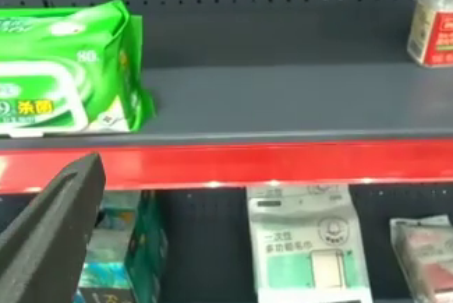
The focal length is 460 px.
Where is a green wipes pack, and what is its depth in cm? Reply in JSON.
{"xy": [18, 73], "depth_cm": 35.8}
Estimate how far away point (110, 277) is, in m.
0.61
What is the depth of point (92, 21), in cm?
35.8
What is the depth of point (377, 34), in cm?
56.7
